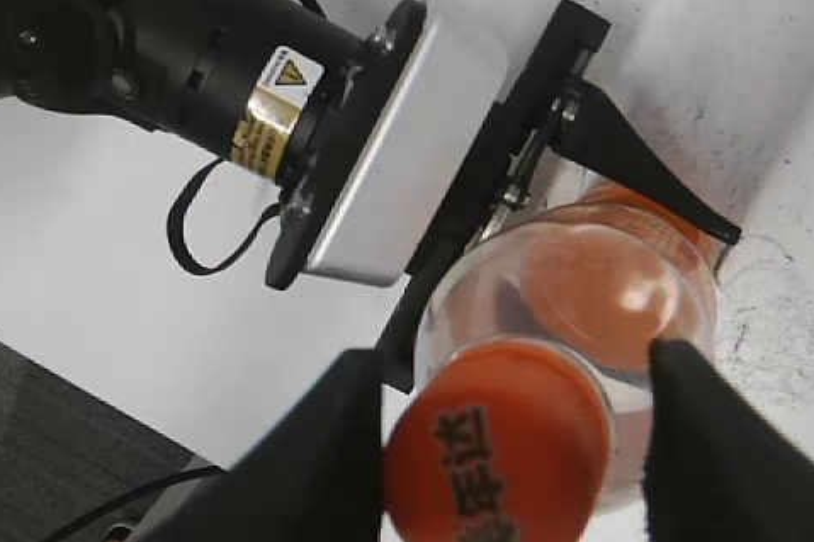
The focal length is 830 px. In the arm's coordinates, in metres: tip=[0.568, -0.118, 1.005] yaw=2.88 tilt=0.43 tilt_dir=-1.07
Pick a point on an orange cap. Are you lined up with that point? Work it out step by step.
Orange cap: pixel (495, 483)
Going straight down, the gripper lands at: (516, 414)
Error right in the picture ≈ 0.003 m
Error up in the picture ≈ -0.001 m
Picture right, in the arm's axes = (cos(yaw), sin(yaw)) = (cos(2.88), sin(2.88)) = (-0.966, 0.259)
Picture up, in the arm's axes = (-sin(yaw), cos(yaw)) = (-0.259, -0.966)
Move = error right × picture right + error up × picture up = 0.003 × (-0.966, 0.259) + (-0.001) × (-0.259, -0.966) = (-0.003, 0.002) m
Target = tip + move = (0.568, -0.118) + (-0.003, 0.002) = (0.565, -0.116) m
Distance to move = √((-0.003)² + 0.002²) = 0.004 m
Lined up (within 0.02 m)? 0.004 < 0.02, so yes
